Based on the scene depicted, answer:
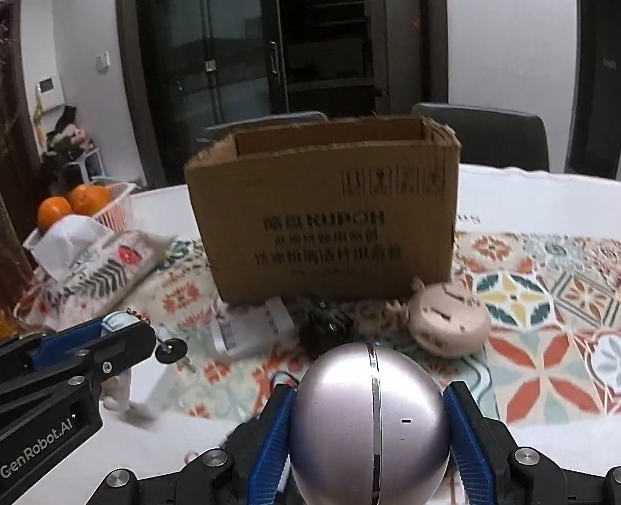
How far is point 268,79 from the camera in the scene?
147.6 centimetres

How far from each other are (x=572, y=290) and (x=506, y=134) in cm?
59.9

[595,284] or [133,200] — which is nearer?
[595,284]

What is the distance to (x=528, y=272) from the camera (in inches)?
12.89

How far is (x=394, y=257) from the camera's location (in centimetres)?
29.1

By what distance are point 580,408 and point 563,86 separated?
1.536 m

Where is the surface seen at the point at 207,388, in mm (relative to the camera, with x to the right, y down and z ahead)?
(-90, 109, 265)

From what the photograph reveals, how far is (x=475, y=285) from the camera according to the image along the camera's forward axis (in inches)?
12.72

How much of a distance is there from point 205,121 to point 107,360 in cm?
177.7

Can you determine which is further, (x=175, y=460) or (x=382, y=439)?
(x=175, y=460)

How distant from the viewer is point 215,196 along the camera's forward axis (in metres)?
0.283

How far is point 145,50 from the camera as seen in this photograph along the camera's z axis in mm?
1476

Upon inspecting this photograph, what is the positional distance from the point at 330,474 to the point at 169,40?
6.421ft

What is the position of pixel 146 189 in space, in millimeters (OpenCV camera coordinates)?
(-922, -372, 1760)

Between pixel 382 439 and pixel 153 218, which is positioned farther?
pixel 153 218

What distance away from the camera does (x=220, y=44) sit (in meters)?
1.434

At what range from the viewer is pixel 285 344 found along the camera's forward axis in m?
0.295
